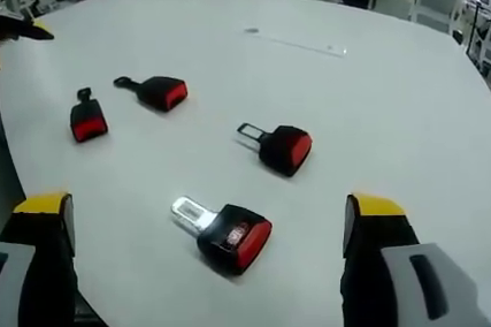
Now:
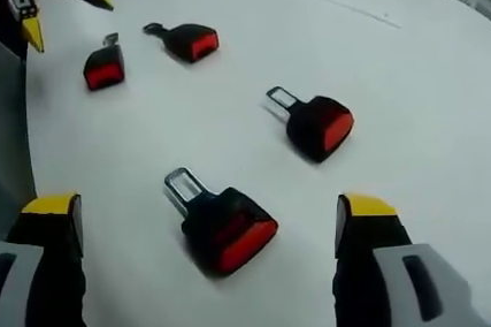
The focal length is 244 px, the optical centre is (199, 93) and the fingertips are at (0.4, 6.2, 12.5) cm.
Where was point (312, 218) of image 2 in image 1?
[295, 218]
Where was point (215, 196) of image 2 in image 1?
[217, 213]
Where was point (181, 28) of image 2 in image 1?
[151, 80]
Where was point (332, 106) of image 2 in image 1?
[293, 132]
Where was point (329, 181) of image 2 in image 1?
[303, 190]
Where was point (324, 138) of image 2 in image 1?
[292, 157]
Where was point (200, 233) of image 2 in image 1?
[213, 243]
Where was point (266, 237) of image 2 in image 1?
[265, 236]
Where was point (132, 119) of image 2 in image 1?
[123, 163]
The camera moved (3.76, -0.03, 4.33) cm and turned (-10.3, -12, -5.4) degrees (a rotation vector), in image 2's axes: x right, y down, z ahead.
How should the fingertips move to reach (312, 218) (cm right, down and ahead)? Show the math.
Same point in image 1: (295, 218)
Lens distortion: too large to triangulate
Depth by eye ≈ 15.0 cm
Right of the camera ≈ 8.4 cm
Down from the camera ≈ 9.2 cm
Offset = (right, down, depth) - fingertips = (8.4, 9.2, 15.0) - (0.4, 6.2, 12.5) = (8.0, 3.0, 2.5) cm
Between the fingers? no
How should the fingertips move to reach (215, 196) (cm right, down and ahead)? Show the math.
Same point in image 1: (217, 213)
Lens distortion: significant, but it mostly cancels in the depth
With the camera's turn undone = (217, 213) rotated by (10.3, 12, 5.4) degrees = (258, 169)
Parallax in x = 258 - 215 = 43 px
Pixels from centre = 258 - 199 = 59 px
Depth = (focal length · move right - pixels from centre · move ahead) / parallax = (244 · 3.76 - 59 · 4.33) / 43 = (917.44 - 255.47) / 43 = 661.97 / 43 = 15.4 cm
Right of the camera ≈ 1.1 cm
Down from the camera ≈ 6.9 cm
Offset = (right, down, depth) - fingertips = (1.1, 6.9, 15.4) - (0.4, 6.2, 12.5) = (0.7, 0.7, 2.9) cm
Between the fingers? no
